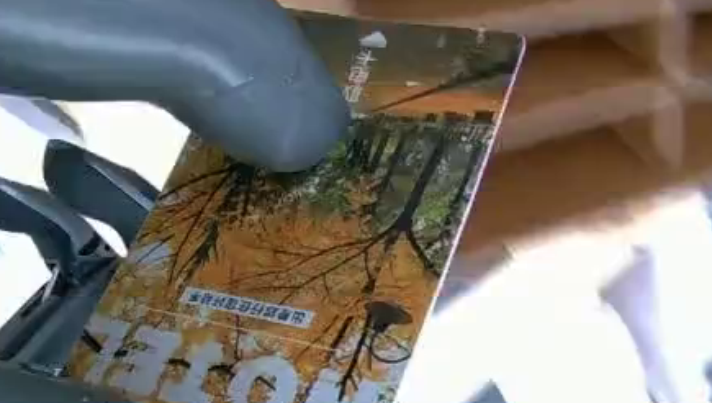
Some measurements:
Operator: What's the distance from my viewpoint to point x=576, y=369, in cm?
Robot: approximately 58.3 cm
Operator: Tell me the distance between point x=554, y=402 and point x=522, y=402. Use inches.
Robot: approximately 1.0 in
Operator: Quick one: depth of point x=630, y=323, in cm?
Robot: approximately 61.6 cm
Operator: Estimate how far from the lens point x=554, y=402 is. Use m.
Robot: approximately 0.576 m
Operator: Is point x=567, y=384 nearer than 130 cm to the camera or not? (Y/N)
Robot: Y
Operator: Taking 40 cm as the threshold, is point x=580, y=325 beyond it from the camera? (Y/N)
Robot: Y
